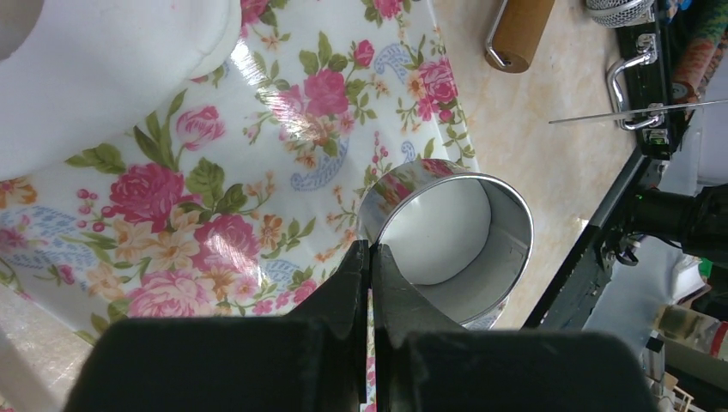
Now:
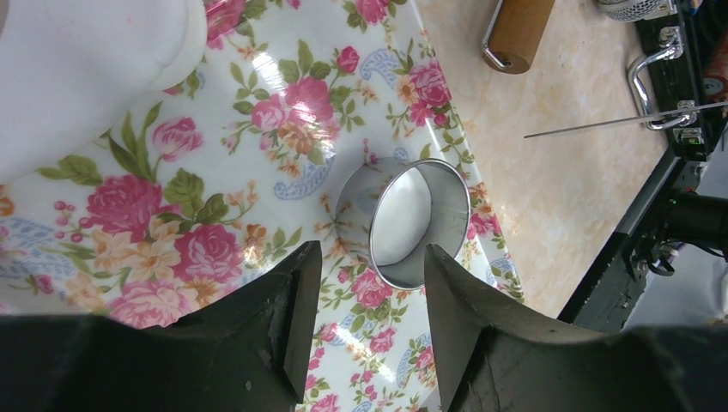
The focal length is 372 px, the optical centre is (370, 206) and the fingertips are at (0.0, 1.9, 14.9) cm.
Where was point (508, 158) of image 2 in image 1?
[502, 153]
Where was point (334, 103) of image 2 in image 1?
[349, 96]
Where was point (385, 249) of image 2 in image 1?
[392, 240]
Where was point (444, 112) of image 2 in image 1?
[449, 108]
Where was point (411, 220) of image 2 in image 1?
[422, 214]
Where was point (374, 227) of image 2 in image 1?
[391, 221]
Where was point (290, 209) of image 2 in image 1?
[305, 200]
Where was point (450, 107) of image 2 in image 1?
[456, 103]
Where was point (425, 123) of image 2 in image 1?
[431, 117]
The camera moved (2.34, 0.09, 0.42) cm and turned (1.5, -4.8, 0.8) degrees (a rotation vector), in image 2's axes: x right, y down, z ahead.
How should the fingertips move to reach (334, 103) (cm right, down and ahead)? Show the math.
Same point in image 1: (349, 96)
Lens distortion: small
Corrected for the turn = (349, 96) rotated by (-1.5, 4.8, -0.8) degrees = (379, 107)
Shift in x = 379 − 334 = 45 px
Pixels from centre = 379 − 370 = 9 px
Depth = (focal length × move right − pixels from centre × move ahead) / shift = (372 × 2.34 − 9 × 0.42) / 45 = (870.48 − 3.78) / 45 = 866.7 / 45 = 19.3 cm
Right of the camera = (x − centre x) × depth / focal length = (334 − 370) × 19.3 / 372 = -1.9 cm
Down from the camera = (y − centre y) × depth / focal length = (103 − 206) × 19.3 / 372 = -5.3 cm
Offset = (right, down, depth) − fingertips = (-1.9, -5.3, 19.3) − (0.0, 1.9, 14.9) = (-1.9, -7.2, 4.4) cm
Would closing now pinch that exact spot? no
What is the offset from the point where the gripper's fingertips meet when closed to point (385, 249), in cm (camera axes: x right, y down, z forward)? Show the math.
Same point in image 1: (392, 240)
Lens distortion: small
Corrected for the turn = (392, 240) rotated by (-1.5, 4.8, -0.8) degrees = (424, 250)
Shift in x = 424 − 385 = 39 px
Pixels from centre = 424 − 370 = 54 px
Depth = (focal length × move right − pixels from centre × move ahead) / shift = (372 × 2.34 − 54 × 0.42) / 39 = (870.48 − 22.68) / 39 = 847.8 / 39 = 21.7 cm
Right of the camera = (x − centre x) × depth / focal length = (385 − 370) × 21.7 / 372 = 0.9 cm
Down from the camera = (y − centre y) × depth / focal length = (249 − 206) × 21.7 / 372 = 2.5 cm
Offset = (right, down, depth) − fingertips = (0.9, 2.5, 21.7) − (0.0, 1.9, 14.9) = (0.9, 0.6, 6.8) cm
Would closing now pinch that exact spot? no
